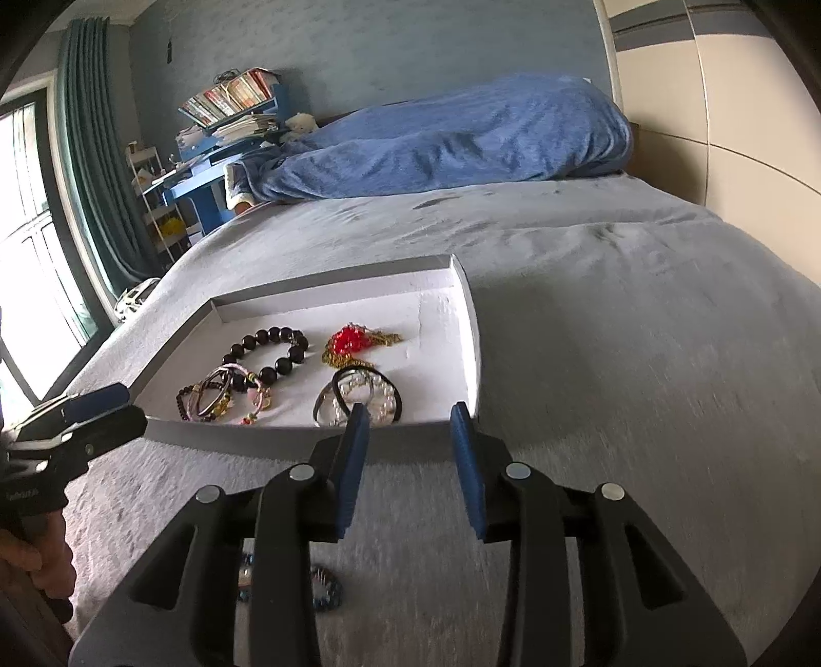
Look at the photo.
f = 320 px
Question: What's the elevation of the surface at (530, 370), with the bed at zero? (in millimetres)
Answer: 0

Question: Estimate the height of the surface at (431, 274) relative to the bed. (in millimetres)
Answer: 20

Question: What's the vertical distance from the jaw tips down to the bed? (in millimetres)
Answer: 44

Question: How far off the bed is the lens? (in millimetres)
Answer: 148

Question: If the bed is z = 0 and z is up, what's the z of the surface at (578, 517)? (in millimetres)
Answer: 71

